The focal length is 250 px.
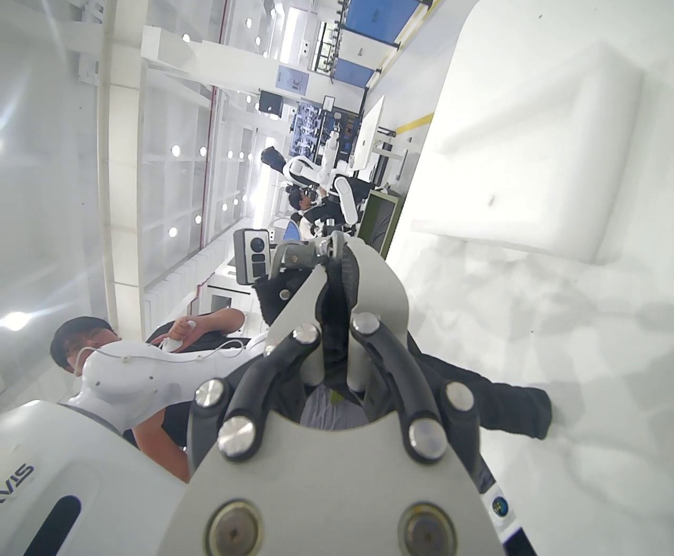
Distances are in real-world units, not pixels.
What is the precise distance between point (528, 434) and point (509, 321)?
10.4 cm

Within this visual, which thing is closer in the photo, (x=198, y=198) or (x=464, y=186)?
(x=464, y=186)

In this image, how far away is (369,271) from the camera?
0.109 m

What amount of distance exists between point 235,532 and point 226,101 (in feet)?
22.122

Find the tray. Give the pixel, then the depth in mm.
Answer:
(527, 157), 260 mm

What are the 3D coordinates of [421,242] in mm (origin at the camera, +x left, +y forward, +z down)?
(-162, 471, -46)

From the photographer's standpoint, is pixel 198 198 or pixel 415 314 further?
pixel 198 198

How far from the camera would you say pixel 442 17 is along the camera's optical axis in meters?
2.486

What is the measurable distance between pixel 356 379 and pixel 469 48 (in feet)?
1.960

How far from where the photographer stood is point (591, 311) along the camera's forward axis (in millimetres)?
183

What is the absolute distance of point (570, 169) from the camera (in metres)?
0.179

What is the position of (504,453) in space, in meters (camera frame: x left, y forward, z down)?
(-0.161, 0.226, 0.177)

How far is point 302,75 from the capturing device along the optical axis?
437.0 cm

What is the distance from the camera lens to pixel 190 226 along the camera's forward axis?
17.102 feet

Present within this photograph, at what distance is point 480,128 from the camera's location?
0.322 m

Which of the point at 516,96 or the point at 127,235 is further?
the point at 127,235

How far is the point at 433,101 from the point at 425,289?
264.3 cm

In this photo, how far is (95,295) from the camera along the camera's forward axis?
350.0 cm
